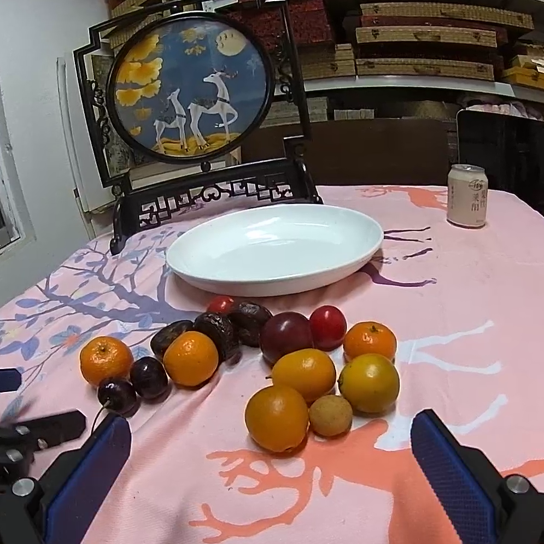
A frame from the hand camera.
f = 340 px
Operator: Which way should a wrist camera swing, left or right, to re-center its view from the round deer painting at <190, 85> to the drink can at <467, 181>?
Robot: right
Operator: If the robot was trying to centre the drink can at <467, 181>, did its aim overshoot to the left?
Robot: yes
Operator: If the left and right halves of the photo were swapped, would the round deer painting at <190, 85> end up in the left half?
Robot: no
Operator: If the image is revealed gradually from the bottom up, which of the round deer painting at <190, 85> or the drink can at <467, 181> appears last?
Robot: the round deer painting
